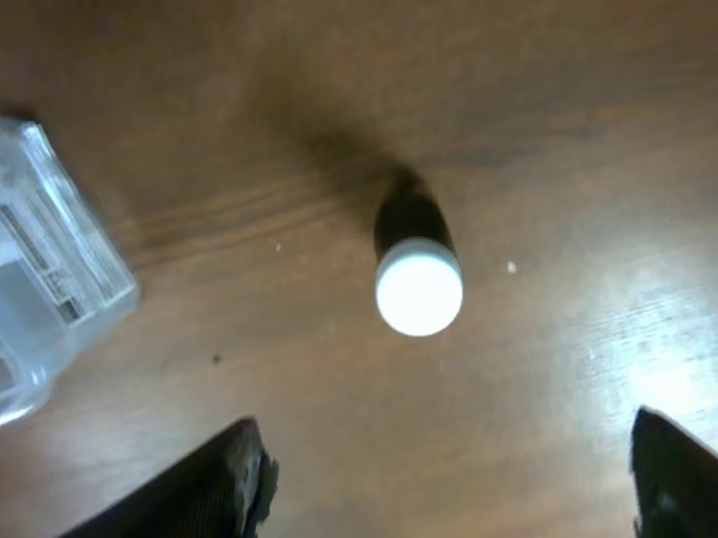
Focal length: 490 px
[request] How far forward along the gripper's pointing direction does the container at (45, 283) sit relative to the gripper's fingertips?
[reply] Approx. 11.9 cm
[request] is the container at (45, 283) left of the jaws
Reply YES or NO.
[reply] YES
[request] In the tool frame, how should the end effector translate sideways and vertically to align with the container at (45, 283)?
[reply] Left: 17.1 cm / down: 2.4 cm
